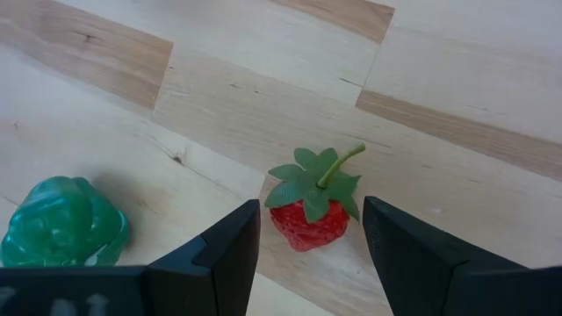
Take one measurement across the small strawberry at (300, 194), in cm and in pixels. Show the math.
Physical size ~ 3.3 cm
Edges: (270, 192), (353, 199)
Size in pixels = sqrt((353 - 270)**2 + (199 - 192)**2) = 83 px
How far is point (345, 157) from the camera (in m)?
0.124
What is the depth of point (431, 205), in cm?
11.7
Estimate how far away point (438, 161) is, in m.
0.116
